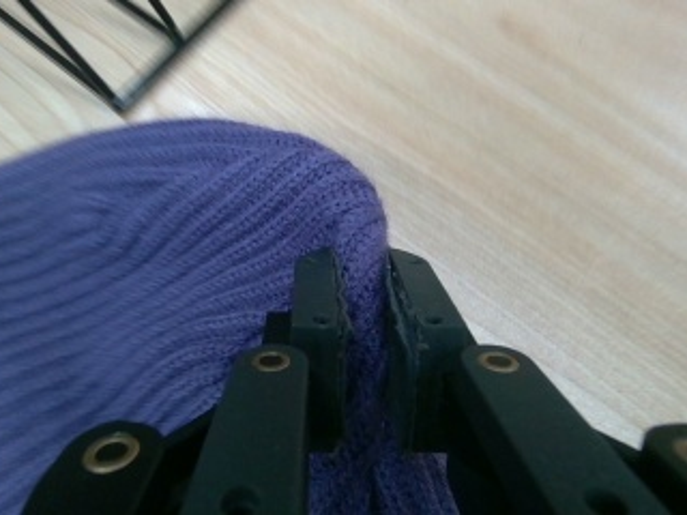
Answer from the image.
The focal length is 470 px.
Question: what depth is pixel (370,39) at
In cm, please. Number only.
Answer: 16.9

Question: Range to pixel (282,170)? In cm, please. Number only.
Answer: 13.4

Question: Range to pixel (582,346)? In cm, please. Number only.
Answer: 14.1

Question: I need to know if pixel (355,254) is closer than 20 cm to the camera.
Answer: yes

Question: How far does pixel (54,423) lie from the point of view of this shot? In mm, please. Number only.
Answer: 117

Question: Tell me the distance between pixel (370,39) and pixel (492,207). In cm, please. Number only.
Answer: 7.5

